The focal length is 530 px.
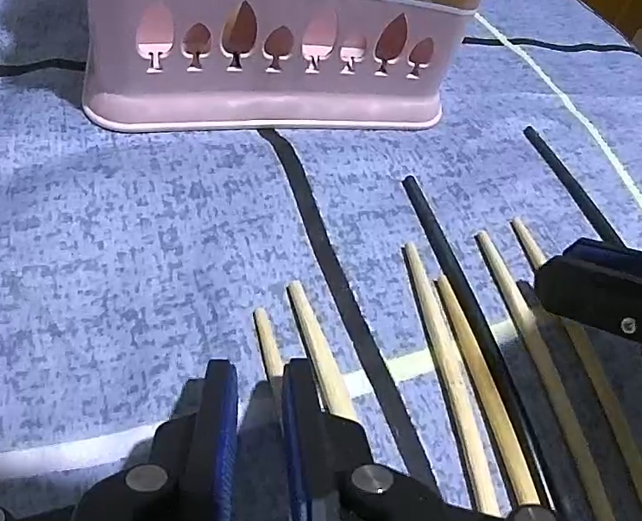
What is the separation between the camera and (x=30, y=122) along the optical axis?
161mm

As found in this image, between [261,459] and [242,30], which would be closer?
[261,459]

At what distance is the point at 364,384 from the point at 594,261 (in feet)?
0.286

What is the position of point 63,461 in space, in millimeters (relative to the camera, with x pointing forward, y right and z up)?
(108, -59, -48)

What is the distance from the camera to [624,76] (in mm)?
305

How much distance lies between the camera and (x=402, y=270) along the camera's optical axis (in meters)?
0.166

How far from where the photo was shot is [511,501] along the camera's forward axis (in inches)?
5.10

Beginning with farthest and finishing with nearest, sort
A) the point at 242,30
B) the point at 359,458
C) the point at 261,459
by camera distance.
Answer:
the point at 242,30 → the point at 261,459 → the point at 359,458

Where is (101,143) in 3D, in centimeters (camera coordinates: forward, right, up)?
(16.4, -7.3, 3.9)

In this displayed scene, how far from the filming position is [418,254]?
17.1 centimetres

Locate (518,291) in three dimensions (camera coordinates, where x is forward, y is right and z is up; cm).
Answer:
(17.0, 6.6, -1.1)

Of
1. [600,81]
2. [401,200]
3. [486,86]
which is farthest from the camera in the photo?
[600,81]

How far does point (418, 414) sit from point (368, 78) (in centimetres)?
12.1

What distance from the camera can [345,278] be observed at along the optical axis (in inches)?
6.24

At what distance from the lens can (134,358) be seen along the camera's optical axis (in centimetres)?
12.7

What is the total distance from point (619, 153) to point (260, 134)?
18.9 cm

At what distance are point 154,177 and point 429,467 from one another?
118 mm

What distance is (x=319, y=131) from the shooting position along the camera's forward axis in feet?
0.623

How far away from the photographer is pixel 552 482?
0.135 metres

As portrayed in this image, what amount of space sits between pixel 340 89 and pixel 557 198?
10.1 centimetres

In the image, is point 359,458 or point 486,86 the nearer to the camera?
point 359,458

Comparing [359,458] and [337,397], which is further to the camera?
[337,397]

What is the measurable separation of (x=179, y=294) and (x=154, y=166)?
47mm
